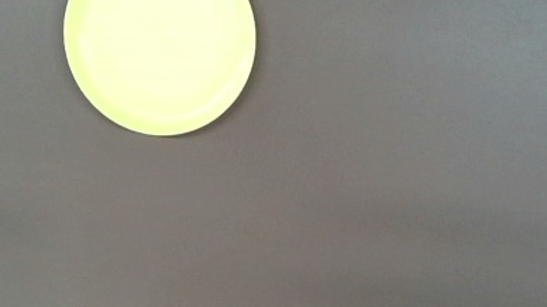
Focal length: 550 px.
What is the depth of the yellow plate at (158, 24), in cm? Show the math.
Physical span: about 18.5 cm
Opposite edges: (64, 35), (254, 35)
Span in the image = 254 - 64 = 190 px
Depth = focal length * physical span / span in the image = 550 * 18.5 / 190 = 53.6 cm
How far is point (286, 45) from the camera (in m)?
0.544
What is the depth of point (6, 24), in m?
0.540
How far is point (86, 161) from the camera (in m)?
0.581
